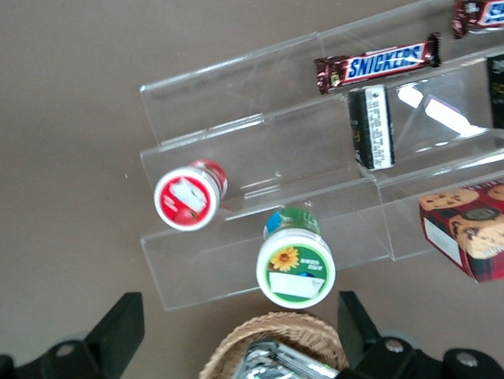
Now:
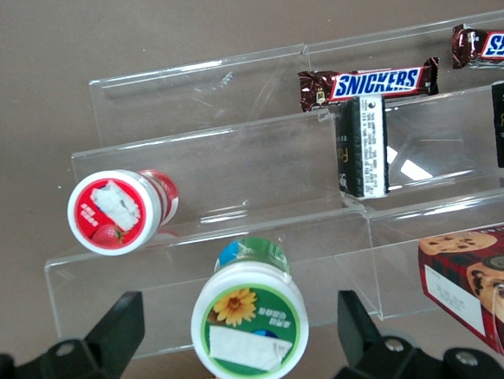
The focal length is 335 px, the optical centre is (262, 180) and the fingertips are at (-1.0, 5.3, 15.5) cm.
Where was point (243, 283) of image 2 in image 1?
[288, 244]
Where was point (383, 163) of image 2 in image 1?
[388, 140]
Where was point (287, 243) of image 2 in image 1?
[316, 208]
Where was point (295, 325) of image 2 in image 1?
[326, 268]
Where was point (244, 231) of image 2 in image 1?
[283, 203]
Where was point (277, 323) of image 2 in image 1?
[313, 268]
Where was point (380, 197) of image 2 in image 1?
[387, 167]
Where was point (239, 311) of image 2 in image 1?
[288, 262]
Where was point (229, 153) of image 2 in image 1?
[263, 140]
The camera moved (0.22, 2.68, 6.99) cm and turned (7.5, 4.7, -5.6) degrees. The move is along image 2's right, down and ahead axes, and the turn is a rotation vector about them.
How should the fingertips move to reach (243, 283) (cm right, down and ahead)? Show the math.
Same point in image 1: (288, 244)
Lens distortion: small
Without the rotation = (288, 244) rotated by (-7.5, -4.7, 5.6) degrees = (252, 292)
Shift in x = 252 - 243 = 9 px, too small to triangulate
Depth by eye ≈ 15.0 cm
Right of the camera = (x - centre x) · depth / focal length = (243 - 262) · 15.0 / 335 = -0.9 cm
Down from the camera = (y - centre y) · depth / focal length = (283 - 180) · 15.0 / 335 = 4.6 cm
From the fingertips = (right, down, depth) - fingertips = (-0.9, 4.6, 15.0) - (-1.0, 5.3, 15.5) = (0.1, -0.7, -0.5) cm
Between the fingers? yes
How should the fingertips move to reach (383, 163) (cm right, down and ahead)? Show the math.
Same point in image 1: (388, 140)
Lens distortion: small
Without the rotation = (388, 140) rotated by (-7.5, -4.7, 5.6) degrees = (358, 195)
Shift in y = 195 - 163 = 32 px
Pixels from centre = 195 - 180 = 15 px
Depth = (focal length · move down - pixels from centre · move ahead) / shift = (335 · 2.68 - 15 · 6.99) / 32 = (897.8 - 104.85) / 32 = 792.95 / 32 = 24.8 cm
Right of the camera = (x - centre x) · depth / focal length = (383 - 262) · 24.8 / 335 = 9.0 cm
Down from the camera = (y - centre y) · depth / focal length = (163 - 180) · 24.8 / 335 = -1.3 cm
From the fingertips = (right, down, depth) - fingertips = (9.0, -1.3, 24.8) - (-1.0, 5.3, 15.5) = (10.0, -6.6, 9.3) cm
Between the fingers? no
